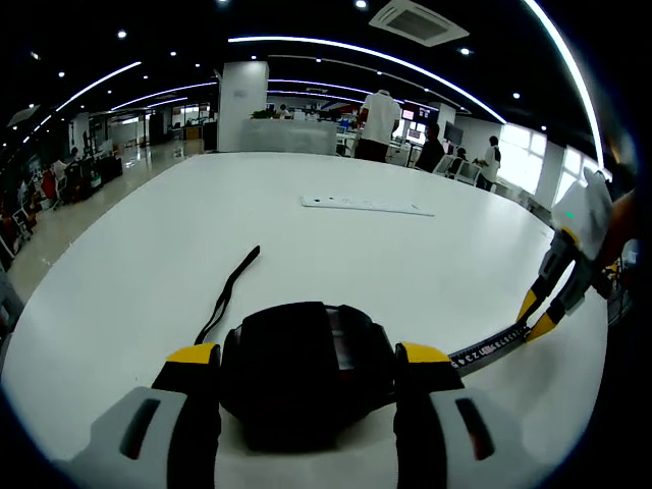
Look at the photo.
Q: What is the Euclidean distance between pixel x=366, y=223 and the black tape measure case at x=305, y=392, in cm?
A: It's about 31 centimetres.
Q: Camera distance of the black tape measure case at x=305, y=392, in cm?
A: Depth: 7 centimetres.
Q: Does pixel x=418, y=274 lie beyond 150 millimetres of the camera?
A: Yes.
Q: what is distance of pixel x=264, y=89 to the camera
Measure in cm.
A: Roughly 403 centimetres from the viewpoint.
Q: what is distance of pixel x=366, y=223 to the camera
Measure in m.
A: It's 0.35 metres away.
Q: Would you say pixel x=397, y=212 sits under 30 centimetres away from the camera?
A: No.
